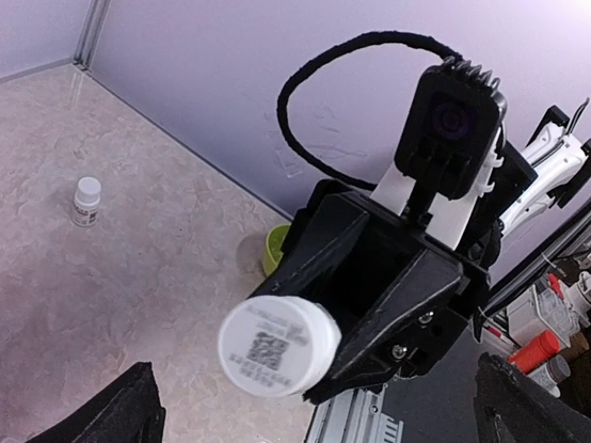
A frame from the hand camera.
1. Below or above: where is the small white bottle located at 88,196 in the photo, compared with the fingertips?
above
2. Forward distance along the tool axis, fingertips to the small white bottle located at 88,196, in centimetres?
about 28.7 centimetres
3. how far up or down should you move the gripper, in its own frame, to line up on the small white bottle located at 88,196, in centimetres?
down 8.1 centimetres
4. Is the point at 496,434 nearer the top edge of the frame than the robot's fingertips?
no
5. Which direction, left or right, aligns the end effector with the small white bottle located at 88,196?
left
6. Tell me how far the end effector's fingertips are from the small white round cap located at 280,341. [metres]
about 0.022 metres
